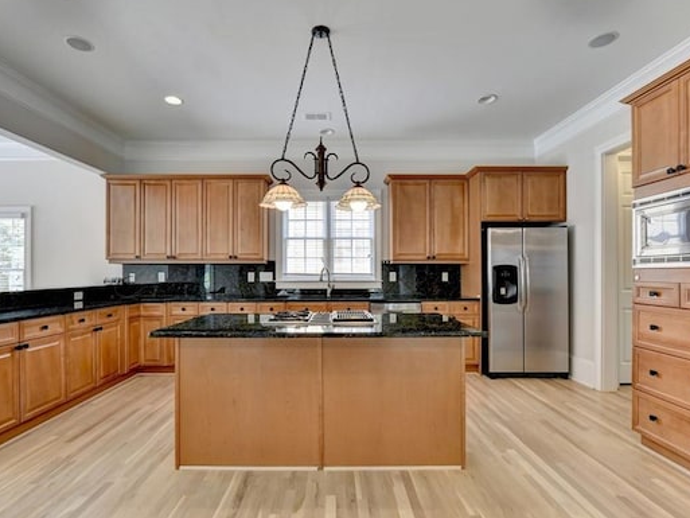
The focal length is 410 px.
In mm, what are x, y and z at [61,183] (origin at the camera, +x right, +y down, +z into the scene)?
(-3918, -1034, 5571)

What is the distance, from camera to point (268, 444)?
248cm

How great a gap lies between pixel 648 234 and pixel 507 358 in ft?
7.37

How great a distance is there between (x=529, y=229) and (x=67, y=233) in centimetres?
595

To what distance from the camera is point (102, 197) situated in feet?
18.3

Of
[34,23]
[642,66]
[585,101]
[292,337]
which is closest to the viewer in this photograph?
[292,337]

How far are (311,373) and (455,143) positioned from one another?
3983 millimetres

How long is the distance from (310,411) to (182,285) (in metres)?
3.50

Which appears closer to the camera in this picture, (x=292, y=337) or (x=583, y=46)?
(x=292, y=337)

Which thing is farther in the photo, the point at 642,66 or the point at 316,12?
the point at 642,66

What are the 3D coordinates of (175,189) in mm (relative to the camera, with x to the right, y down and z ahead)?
(-2093, -858, 4995)

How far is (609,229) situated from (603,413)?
179cm

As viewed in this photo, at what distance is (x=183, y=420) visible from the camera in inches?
97.6

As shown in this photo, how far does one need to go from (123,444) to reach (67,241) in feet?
12.6

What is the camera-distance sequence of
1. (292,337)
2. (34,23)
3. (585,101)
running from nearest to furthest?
(292,337), (34,23), (585,101)

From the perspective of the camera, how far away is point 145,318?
4.71 metres

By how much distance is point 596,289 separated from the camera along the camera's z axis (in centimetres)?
415

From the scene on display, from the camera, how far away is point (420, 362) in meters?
2.49

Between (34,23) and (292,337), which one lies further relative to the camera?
(34,23)

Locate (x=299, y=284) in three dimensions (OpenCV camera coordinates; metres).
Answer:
(-0.61, 0.34, 5.38)

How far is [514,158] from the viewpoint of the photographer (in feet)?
17.7

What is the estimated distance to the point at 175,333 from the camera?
2.28m

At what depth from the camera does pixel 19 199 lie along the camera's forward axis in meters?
5.57
